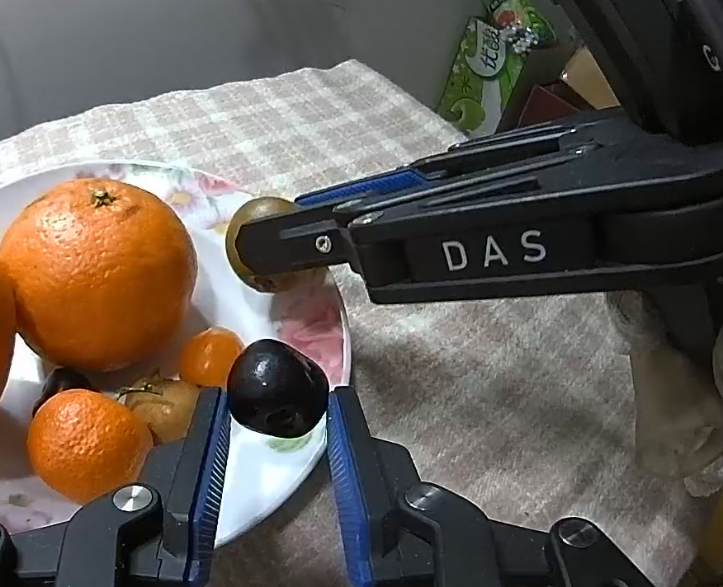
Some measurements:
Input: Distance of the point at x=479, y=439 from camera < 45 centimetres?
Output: yep
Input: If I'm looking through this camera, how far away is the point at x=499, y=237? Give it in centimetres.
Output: 8.9 centimetres
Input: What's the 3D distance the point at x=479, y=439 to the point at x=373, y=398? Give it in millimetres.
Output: 48 millimetres
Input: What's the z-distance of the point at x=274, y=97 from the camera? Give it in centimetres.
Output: 34.5 centimetres
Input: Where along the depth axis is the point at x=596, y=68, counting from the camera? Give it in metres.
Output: 0.614 metres
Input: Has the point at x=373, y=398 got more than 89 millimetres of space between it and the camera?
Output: yep
